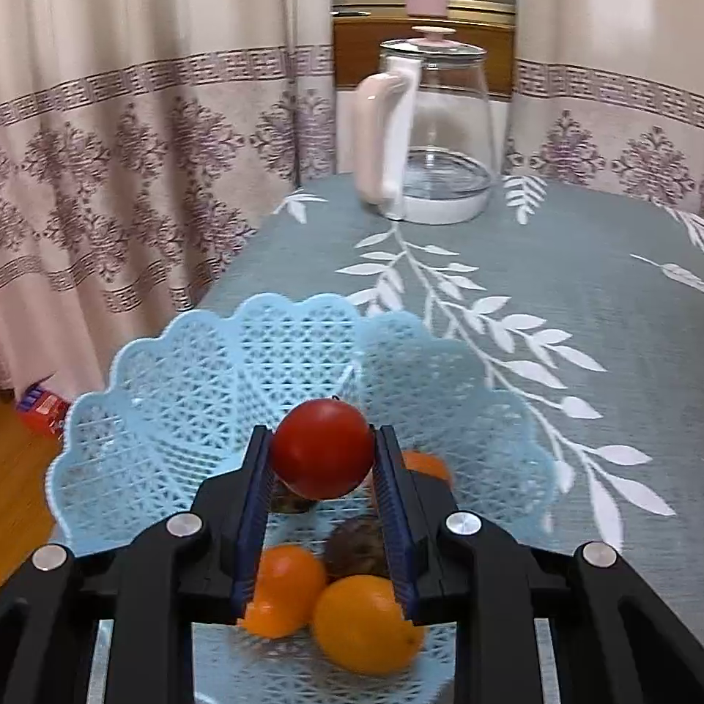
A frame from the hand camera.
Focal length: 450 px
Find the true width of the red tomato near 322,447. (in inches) 1.0 in
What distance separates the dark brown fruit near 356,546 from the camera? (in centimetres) That's 17.0 cm.
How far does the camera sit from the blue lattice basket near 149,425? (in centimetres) The depth is 21.4 cm.
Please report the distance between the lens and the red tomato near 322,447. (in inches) I'd say 4.2 in.
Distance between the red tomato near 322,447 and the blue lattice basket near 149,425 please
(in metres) It comes to 0.141 m.
